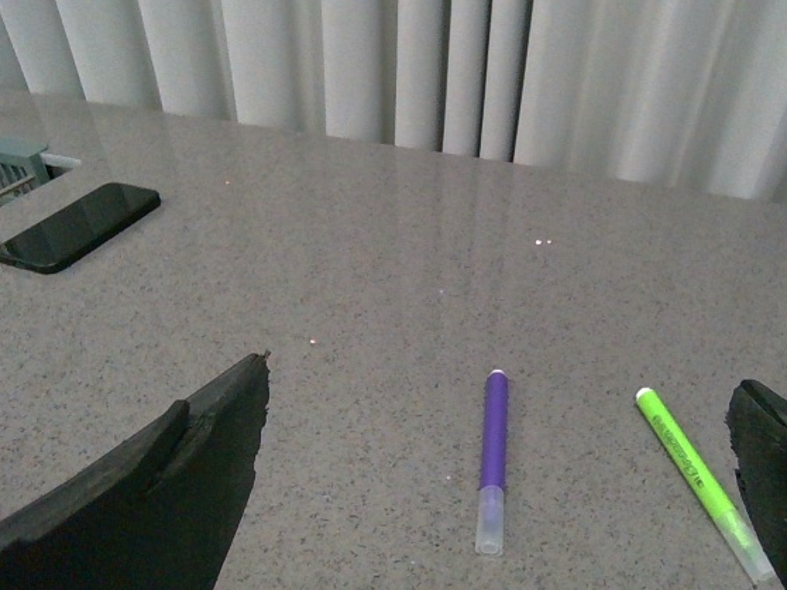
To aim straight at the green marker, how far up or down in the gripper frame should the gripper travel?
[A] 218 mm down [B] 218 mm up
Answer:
A
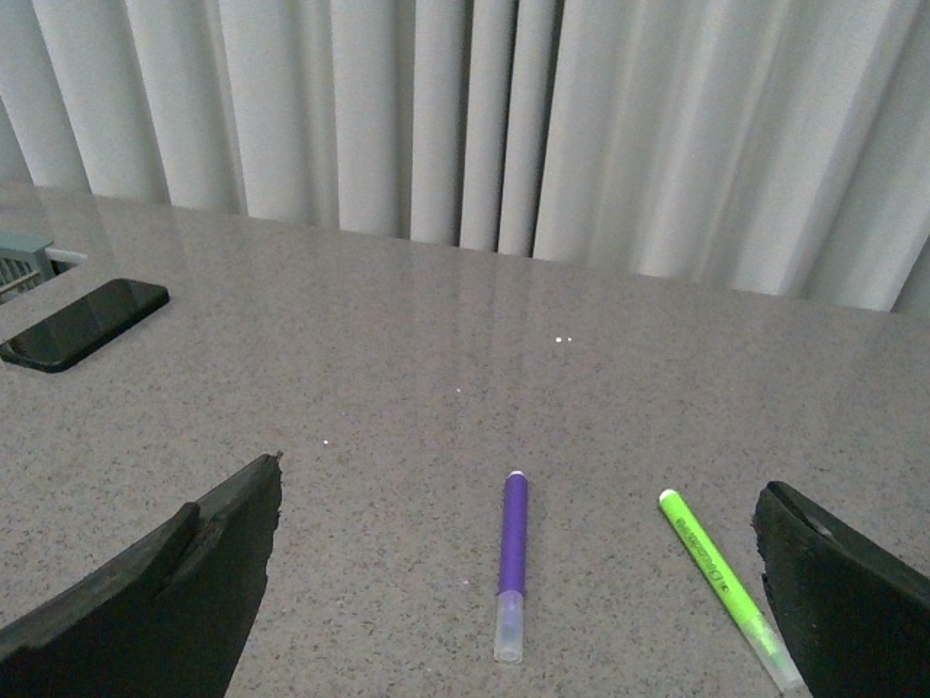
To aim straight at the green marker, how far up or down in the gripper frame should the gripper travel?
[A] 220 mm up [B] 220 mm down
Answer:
B
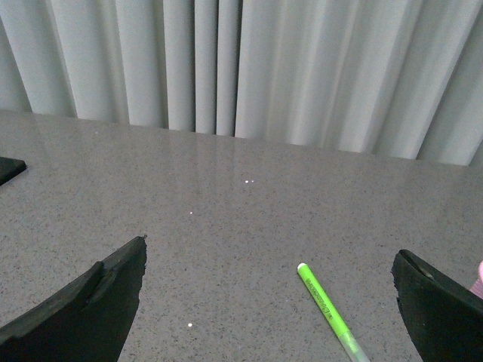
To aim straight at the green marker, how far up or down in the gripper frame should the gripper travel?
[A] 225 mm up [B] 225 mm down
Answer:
B
